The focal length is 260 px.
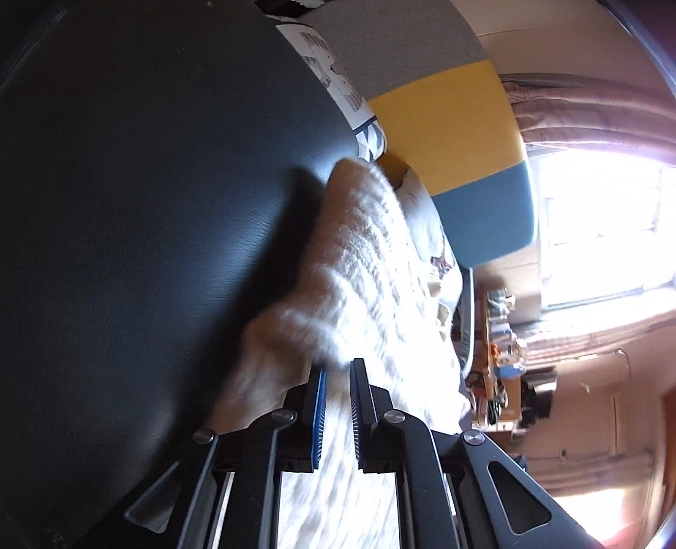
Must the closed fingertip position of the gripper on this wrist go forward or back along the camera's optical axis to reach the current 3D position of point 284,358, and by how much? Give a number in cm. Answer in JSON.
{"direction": "back", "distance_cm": 2.5}

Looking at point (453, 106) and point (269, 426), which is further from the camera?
point (453, 106)

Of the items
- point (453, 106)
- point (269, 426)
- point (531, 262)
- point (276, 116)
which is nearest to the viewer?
point (269, 426)

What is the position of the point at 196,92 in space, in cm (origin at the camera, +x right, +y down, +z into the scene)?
(-8.3, -12.0, 10.1)

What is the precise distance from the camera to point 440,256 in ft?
2.50

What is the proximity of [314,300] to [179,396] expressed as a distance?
0.249 ft

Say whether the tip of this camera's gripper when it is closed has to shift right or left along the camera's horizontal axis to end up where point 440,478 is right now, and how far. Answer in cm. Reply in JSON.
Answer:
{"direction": "right", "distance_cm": 2.4}

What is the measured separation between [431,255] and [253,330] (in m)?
0.71

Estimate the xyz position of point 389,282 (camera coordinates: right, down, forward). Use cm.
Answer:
(3.8, -0.9, 18.9)

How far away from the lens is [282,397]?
9.9cm

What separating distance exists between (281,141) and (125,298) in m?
0.15

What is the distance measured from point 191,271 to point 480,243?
3.412 ft

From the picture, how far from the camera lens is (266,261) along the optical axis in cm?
13.8

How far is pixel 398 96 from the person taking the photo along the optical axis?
59.4 centimetres

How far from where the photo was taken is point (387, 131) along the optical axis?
679 mm

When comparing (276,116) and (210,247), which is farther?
(276,116)

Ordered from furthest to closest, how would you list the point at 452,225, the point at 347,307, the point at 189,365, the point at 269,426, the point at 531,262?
1. the point at 531,262
2. the point at 452,225
3. the point at 347,307
4. the point at 189,365
5. the point at 269,426

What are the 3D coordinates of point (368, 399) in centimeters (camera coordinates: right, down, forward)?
(1.1, 3.8, 9.0)

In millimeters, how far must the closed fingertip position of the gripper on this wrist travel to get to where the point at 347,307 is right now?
29

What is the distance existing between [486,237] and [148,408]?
1079 mm

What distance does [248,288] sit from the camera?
0.409 ft

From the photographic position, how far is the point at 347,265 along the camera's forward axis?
14.6 centimetres

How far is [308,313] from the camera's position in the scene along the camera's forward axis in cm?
11.7

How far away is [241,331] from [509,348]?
1613 mm

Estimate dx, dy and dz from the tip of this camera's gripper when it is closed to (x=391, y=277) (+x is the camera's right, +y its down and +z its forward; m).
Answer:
(0.041, -0.048, 0.064)

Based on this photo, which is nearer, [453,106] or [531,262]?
[453,106]

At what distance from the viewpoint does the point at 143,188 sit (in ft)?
0.26
